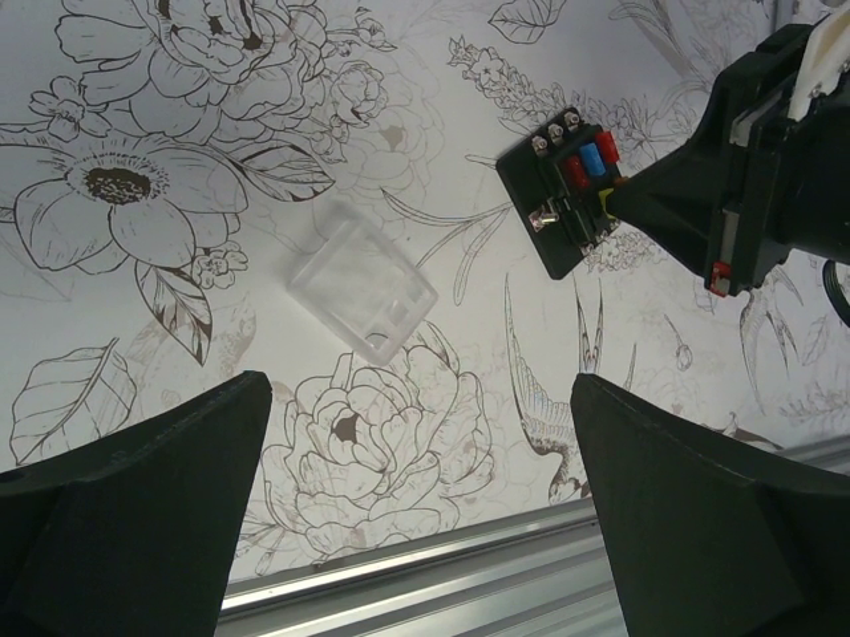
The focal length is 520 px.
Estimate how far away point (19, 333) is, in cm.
20.1
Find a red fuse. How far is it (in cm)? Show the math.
Position in the image: (606, 142)
Edges: (602, 133), (614, 164)
Span in pixels = √((614 - 602)² + (164 - 133)²) = 33 px
Real span ≈ 2.0 cm
Depth = focal length × real span / span in pixels = 520 × 2.0 / 33 = 31.5 cm
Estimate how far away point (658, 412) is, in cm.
10.8
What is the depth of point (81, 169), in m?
0.205
